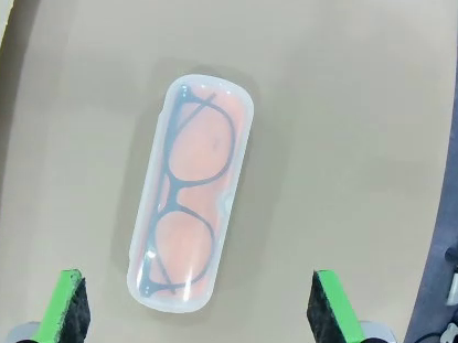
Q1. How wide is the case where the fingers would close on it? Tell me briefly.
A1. Looks like 0.064 metres.

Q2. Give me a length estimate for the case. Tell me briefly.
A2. Approximately 0.173 metres.

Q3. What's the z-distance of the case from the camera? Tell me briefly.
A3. Around 0.280 metres.

